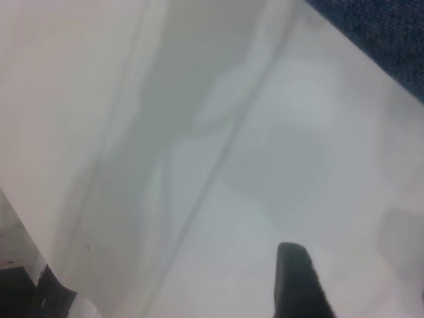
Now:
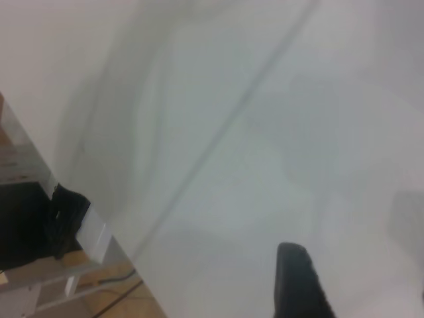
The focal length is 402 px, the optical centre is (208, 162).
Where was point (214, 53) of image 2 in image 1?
[231, 153]
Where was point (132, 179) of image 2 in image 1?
[141, 280]
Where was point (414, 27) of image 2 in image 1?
out of view
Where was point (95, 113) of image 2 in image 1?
[101, 208]
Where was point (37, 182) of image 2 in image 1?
[22, 267]
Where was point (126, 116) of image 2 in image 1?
[135, 212]
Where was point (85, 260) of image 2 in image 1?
out of view
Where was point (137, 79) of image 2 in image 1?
[148, 176]
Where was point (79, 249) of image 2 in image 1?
out of view
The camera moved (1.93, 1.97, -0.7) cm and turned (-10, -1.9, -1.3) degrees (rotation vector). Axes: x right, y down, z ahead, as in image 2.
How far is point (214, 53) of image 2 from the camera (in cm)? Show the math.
Same point in image 1: (231, 153)
Lens distortion: small
Corrected for the turn = (231, 153) rotated by (10, 1.9, 1.3) degrees = (246, 82)
Shift in x = 246 - 214 = 32 px
Pixels from centre = 246 - 208 = 38 px
Depth = (focal length * move right - pixels from centre * move ahead) / shift = (402 * 1.93 - 38 * (-0.7)) / 32 = (775.86 - (-26.6)) / 32 = 802.46 / 32 = 25.1 cm
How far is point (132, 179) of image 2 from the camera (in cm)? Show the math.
Same point in image 1: (141, 280)
Lens distortion: small
Corrected for the turn = (141, 280) rotated by (10, 1.9, 1.3) degrees = (155, 205)
Shift in y = 205 - 179 = 26 px
Pixels from centre = 205 - 162 = 43 px
Depth = (focal length * move down - pixels from centre * move ahead) / shift = (402 * 1.97 - 43 * (-0.7)) / 26 = (791.94 - (-30.1)) / 26 = 822.04 / 26 = 31.6 cm
